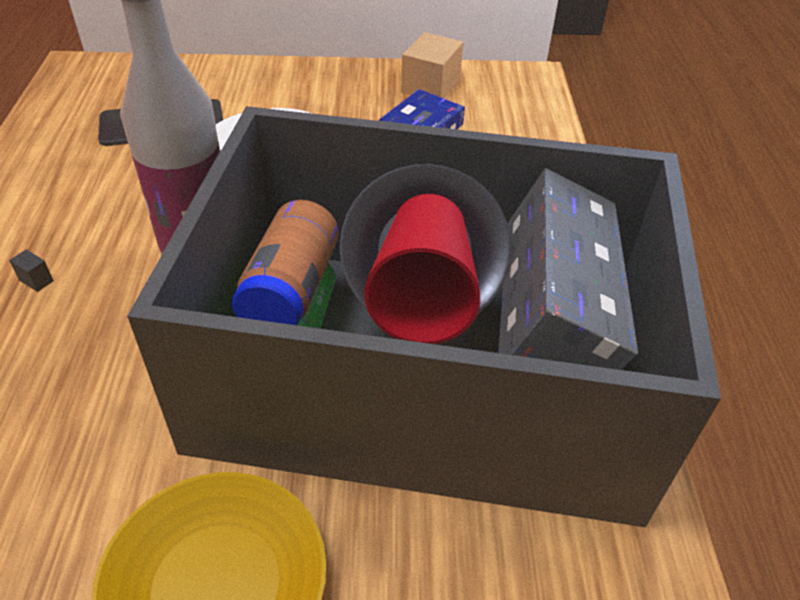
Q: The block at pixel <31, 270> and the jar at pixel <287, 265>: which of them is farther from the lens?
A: The block
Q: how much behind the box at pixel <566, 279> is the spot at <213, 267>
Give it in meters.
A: 0.08 m
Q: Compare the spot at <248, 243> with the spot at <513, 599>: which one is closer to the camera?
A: The spot at <513, 599>
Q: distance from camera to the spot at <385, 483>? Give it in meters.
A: 0.58 m
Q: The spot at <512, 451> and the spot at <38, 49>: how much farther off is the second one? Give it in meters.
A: 1.99 m
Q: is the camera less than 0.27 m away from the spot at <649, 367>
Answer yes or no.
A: No
